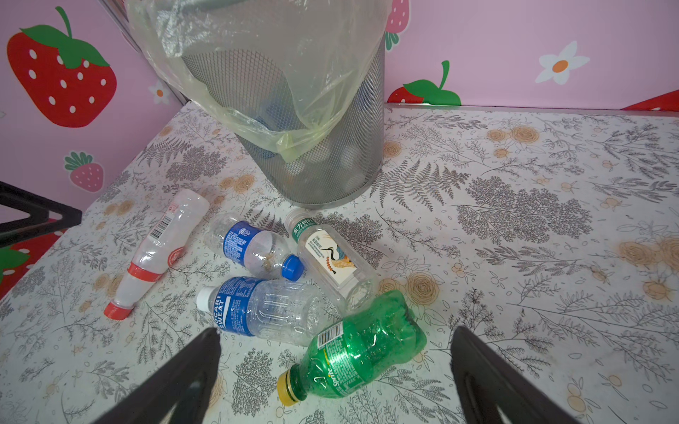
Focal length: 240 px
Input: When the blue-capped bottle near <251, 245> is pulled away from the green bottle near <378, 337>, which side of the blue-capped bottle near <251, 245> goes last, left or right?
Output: right
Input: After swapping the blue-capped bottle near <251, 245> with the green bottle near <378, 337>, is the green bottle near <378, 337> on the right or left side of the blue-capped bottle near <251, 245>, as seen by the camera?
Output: left
